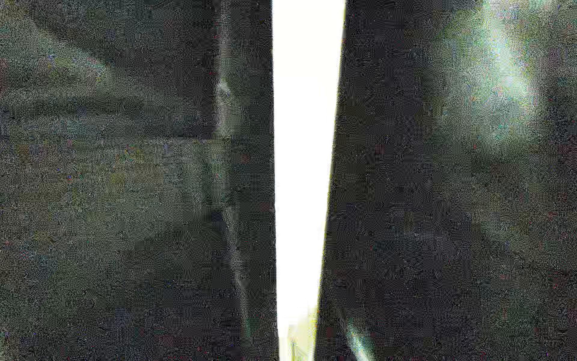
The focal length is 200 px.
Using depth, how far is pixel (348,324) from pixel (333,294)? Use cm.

0.7 centimetres.

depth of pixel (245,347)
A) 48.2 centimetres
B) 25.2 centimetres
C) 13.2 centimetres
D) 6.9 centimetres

D

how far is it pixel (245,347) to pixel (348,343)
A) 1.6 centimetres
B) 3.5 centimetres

B

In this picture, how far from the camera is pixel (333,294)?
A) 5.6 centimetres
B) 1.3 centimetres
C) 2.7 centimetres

A

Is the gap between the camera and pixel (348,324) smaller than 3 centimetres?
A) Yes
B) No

B

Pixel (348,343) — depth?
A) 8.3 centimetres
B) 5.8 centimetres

B

